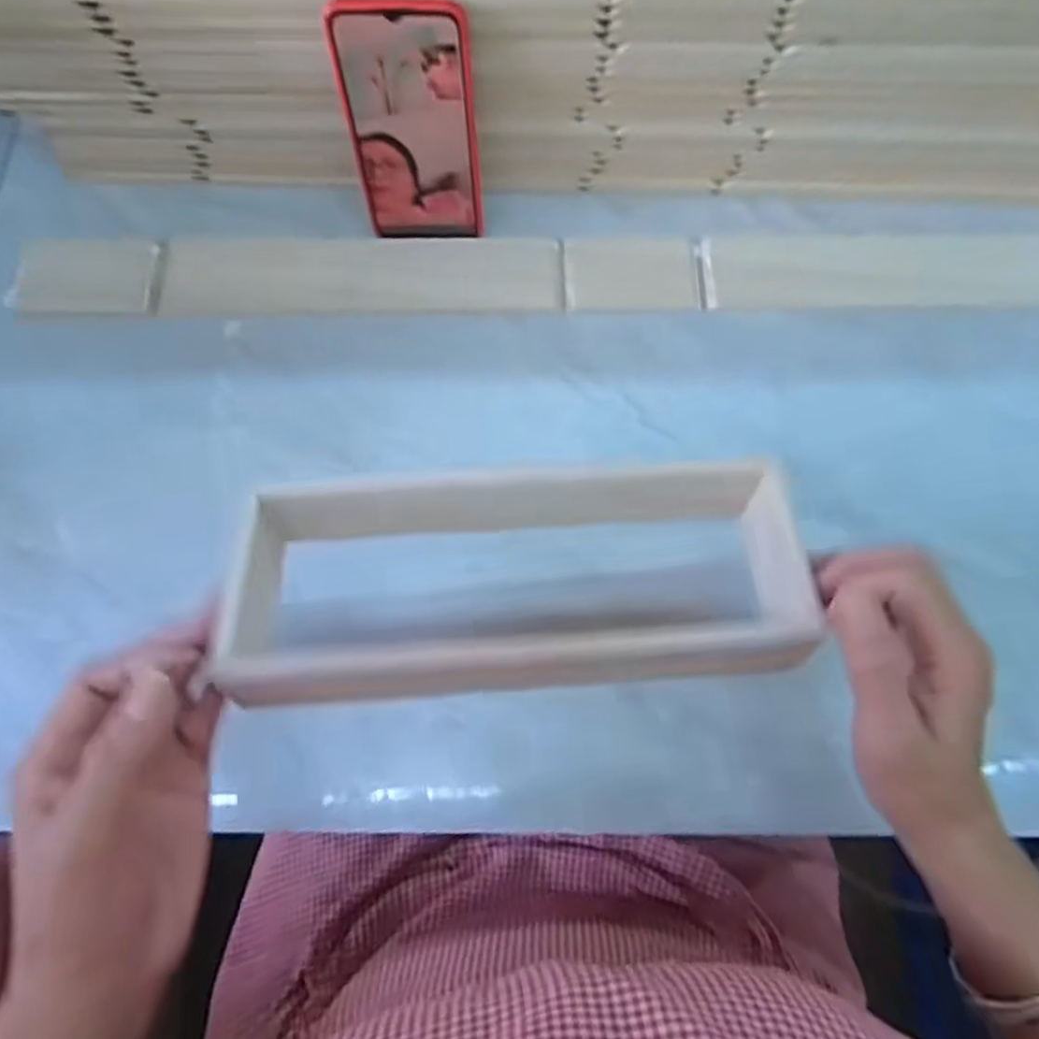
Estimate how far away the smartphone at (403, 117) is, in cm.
45.5
